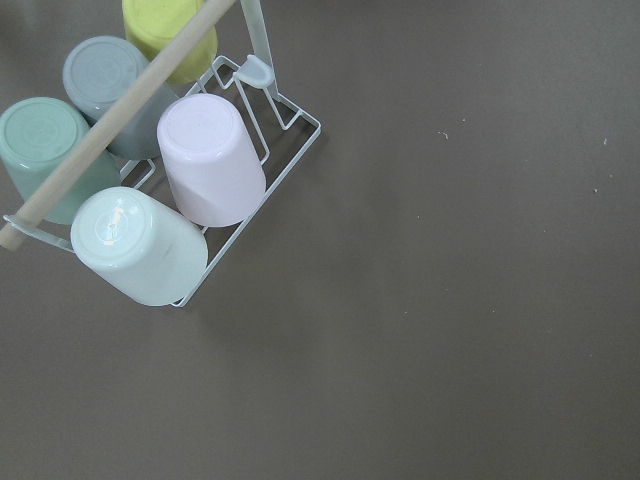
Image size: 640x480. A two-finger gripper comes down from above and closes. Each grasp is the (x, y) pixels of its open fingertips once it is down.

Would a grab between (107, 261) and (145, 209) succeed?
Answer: No

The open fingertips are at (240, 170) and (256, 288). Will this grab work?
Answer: No

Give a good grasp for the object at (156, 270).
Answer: [[89, 287], [162, 185]]

